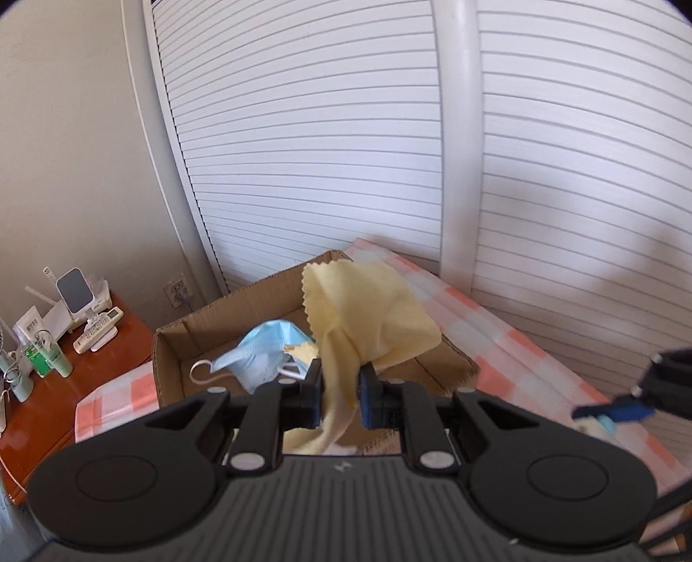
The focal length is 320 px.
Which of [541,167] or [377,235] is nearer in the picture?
[541,167]

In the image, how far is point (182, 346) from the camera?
1.171 ft

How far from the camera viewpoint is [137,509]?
3.9 cm

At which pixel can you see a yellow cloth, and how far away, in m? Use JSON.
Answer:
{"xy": [368, 316], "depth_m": 0.143}

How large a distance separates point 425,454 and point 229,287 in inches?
41.14

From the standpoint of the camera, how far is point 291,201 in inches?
24.56

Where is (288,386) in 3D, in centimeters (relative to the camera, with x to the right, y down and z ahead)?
(-1.8, 3.2, 10.4)

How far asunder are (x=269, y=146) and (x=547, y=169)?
0.485m

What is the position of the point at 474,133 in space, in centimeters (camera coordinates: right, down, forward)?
(15.4, -18.3, 31.9)

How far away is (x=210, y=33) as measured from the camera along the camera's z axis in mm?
459

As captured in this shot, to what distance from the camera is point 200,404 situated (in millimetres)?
85

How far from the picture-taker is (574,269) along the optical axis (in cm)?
33.4

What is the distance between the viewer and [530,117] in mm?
270

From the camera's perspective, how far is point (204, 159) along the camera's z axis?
709 mm

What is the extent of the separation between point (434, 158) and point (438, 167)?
0.046 ft

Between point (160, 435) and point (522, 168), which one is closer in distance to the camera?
point (160, 435)

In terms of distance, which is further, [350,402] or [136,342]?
[136,342]

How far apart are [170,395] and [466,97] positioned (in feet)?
1.484
